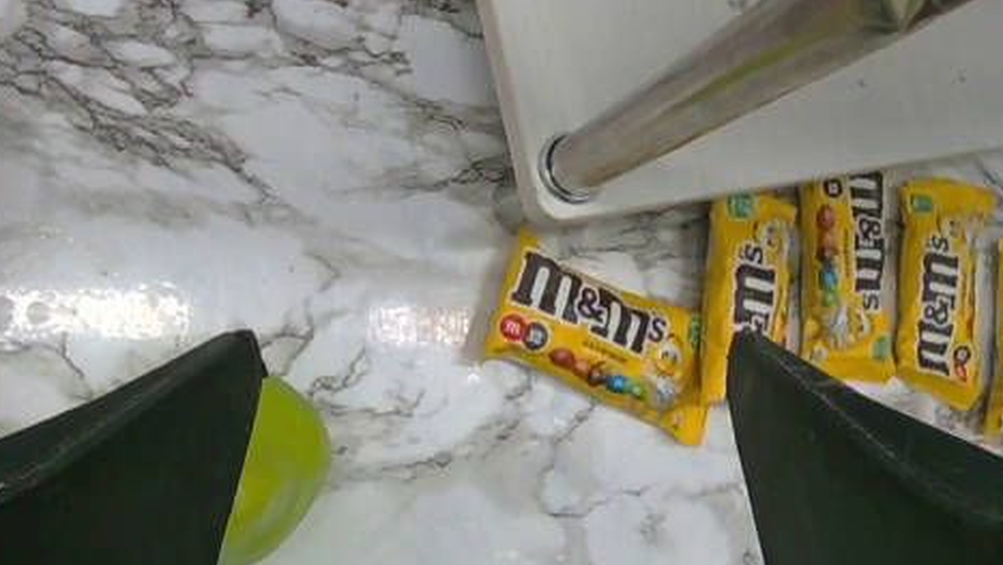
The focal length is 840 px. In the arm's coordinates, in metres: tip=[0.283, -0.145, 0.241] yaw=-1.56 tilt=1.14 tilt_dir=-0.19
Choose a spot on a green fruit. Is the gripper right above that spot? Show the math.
Green fruit: pixel (288, 454)
Spot straight below the gripper: (312, 400)
Gap right in the image ≈ -0.011 m
Gap up in the image ≈ -0.019 m
Image right, in the arm's axes = (cos(yaw), sin(yaw)) = (cos(-1.56), sin(-1.56)) = (0.011, -1.000)
Image up, in the arm's axes = (-sin(yaw), cos(yaw)) = (1.000, 0.011)
Move = gap right * image right + gap up * image up = -0.011 * (0.011, -1.000) + (-0.019) * (1.000, 0.011) = (-0.019, 0.011) m
Target = tip + move = (0.283, -0.145) + (-0.019, 0.011) = (0.264, -0.134) m
Distance to move = sqrt((-0.019)^2 + 0.011^2) = 0.022 m
Lined up (within 0.02 m)? 0.022 >= 0.02, so no
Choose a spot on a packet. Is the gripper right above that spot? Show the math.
Packet: pixel (621, 346)
Spot straight below the gripper: (312, 400)
Gap right in the image ≈ 0.143 m
Gap up in the image ≈ 0.027 m
Image right, in the arm's axes = (cos(yaw), sin(yaw)) = (cos(-1.56), sin(-1.56)) = (0.011, -1.000)
Image up, in the arm's axes = (-sin(yaw), cos(yaw)) = (1.000, 0.011)
Move = gap right * image right + gap up * image up = 0.143 * (0.011, -1.000) + 0.027 * (1.000, 0.011) = (0.029, -0.143) m
Target = tip + move = (0.283, -0.145) + (0.029, -0.143) = (0.312, -0.288) m
Distance to move = sqrt(0.029^2 + (-0.143)^2) = 0.146 m
Lined up (within 0.02 m)? 0.146 >= 0.02, so no
